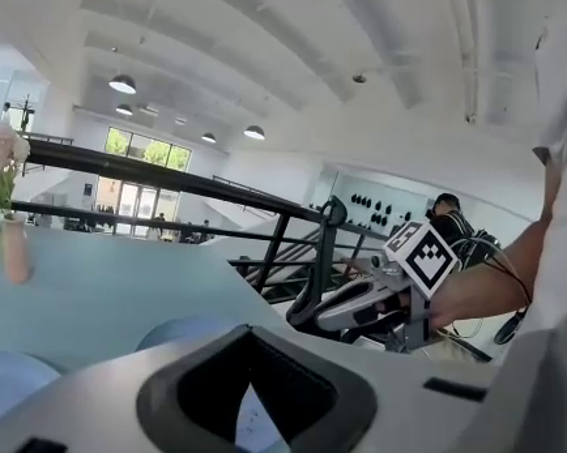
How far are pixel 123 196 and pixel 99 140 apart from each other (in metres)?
2.10

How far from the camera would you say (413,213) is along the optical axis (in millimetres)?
4655

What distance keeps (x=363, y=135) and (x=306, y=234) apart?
2.45m

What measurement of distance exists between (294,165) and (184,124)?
12.902 feet

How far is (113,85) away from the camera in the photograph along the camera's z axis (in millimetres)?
2196

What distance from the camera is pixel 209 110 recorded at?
547.4cm

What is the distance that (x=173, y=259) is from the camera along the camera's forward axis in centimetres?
56.3

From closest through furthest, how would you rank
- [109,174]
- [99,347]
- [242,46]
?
[99,347], [109,174], [242,46]

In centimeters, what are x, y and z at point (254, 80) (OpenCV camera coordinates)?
(-55.3, -338.1, 391.1)

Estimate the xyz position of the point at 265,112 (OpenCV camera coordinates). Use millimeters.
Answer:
(-445, -3510, 5600)

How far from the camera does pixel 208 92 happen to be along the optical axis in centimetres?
465.7

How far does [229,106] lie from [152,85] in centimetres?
240.7

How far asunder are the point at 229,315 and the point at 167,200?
715.8cm

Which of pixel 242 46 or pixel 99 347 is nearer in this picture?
pixel 99 347

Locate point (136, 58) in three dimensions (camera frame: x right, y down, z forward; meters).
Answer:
(-3.236, -4.080, 2.963)

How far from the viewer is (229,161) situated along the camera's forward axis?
6.86 meters

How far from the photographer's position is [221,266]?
25.72 inches

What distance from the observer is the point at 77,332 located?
7.26 inches

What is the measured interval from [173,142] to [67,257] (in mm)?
7042

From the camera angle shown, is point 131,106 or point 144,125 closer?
point 131,106

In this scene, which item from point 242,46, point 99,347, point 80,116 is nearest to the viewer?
point 99,347

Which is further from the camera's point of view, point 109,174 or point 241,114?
point 241,114

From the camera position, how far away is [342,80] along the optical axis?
3540 mm
